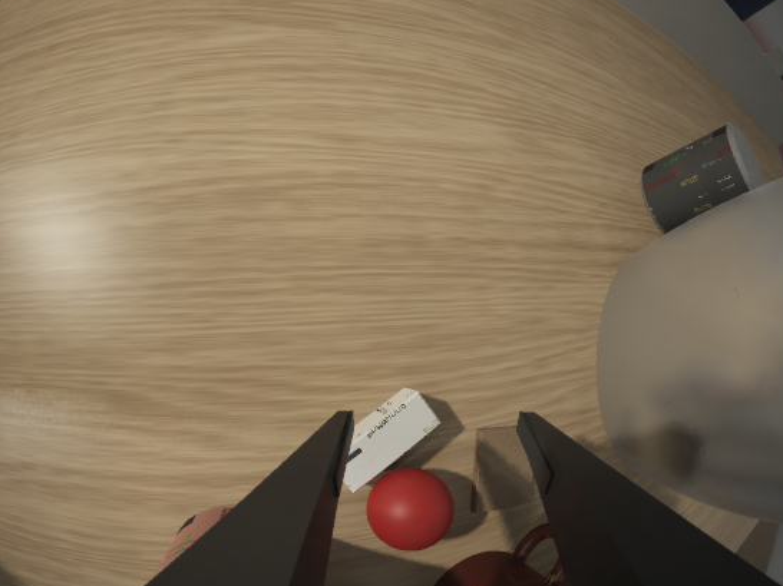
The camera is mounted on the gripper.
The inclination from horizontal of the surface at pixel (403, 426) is 0°.
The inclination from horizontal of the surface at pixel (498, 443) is 0°.
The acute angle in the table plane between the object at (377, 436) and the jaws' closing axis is 38°.
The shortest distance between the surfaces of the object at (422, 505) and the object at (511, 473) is 26 mm.
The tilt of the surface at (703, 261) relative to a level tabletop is 86°.
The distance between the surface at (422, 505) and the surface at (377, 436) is 37 mm.
